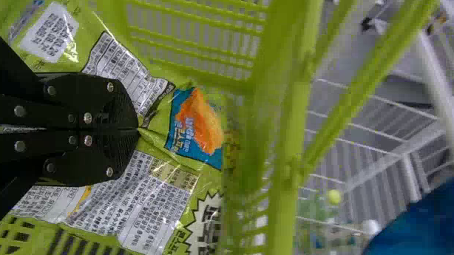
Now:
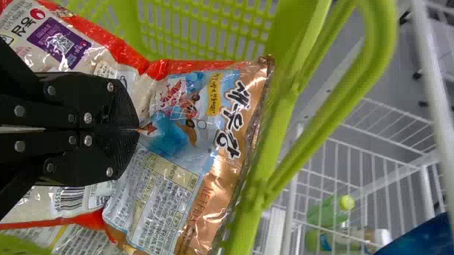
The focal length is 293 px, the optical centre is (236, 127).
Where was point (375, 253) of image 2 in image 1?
[374, 238]
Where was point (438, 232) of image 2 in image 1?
[438, 206]
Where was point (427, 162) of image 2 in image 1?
[408, 150]
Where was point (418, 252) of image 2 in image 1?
[418, 229]
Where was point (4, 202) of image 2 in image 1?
on the gripper
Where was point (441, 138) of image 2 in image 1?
[439, 100]
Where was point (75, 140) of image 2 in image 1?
on the gripper
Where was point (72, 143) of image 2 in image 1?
on the gripper
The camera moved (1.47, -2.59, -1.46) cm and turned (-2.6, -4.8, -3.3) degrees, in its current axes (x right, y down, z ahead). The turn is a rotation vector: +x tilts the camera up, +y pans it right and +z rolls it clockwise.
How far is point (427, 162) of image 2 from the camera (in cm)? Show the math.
Match in image 1: (408, 150)
Lens distortion: small
Corrected for the turn = (408, 150) rotated by (2.6, 4.8, 3.3) degrees = (441, 149)
Parallax in x = 441 − 427 = 14 px
Pixels from centre = 441 − 236 = 205 px
Depth = (focal length × move right − pixels from centre × move ahead) / parallax = (293 × 1.47 − 205 × (-1.46)) / 14 = (430.71 − (-299.3)) / 14 = 730.01 / 14 = 52.1 cm
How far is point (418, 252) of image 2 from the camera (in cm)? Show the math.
Match in image 1: (418, 229)
Lens distortion: small
Corrected for the turn = (418, 229) rotated by (2.6, 4.8, 3.3) degrees = (444, 231)
Parallax in x = 444 − 418 = 26 px
Pixels from centre = 444 − 236 = 208 px
Depth = (focal length × move right − pixels from centre × move ahead) / parallax = (293 × 1.47 − 208 × (-1.46)) / 26 = (430.71 − (-303.68)) / 26 = 734.39 / 26 = 28.2 cm
